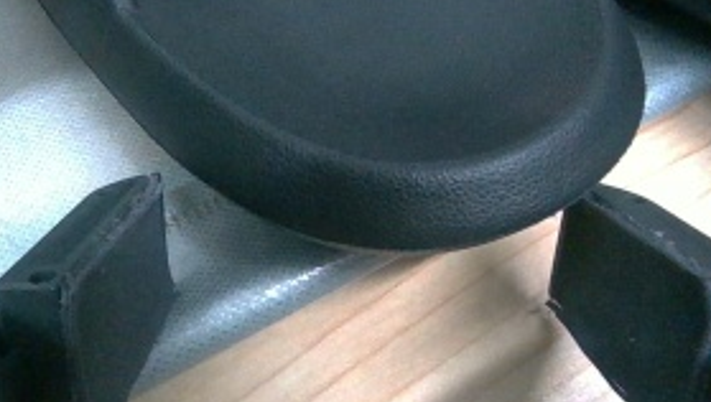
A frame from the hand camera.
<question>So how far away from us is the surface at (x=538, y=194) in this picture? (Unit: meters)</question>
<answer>0.085 meters.</answer>
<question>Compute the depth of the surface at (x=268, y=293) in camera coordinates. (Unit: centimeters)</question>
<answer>10.2 centimeters.</answer>
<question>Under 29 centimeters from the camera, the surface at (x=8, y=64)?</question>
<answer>Yes.</answer>
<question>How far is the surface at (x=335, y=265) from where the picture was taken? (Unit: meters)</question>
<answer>0.106 meters.</answer>
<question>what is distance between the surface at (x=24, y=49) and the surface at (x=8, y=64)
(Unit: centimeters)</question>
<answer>0.6 centimeters.</answer>
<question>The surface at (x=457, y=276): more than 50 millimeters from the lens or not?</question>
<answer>Yes.</answer>
